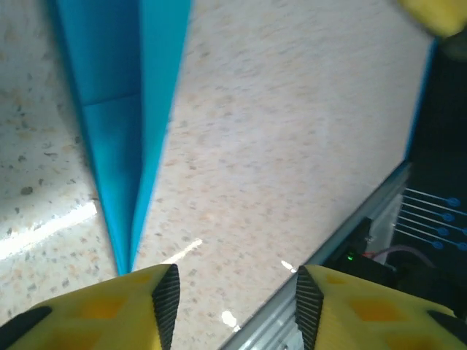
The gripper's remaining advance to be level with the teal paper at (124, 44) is 54 mm.
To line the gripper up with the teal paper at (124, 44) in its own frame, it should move 45 mm left and 68 mm up.
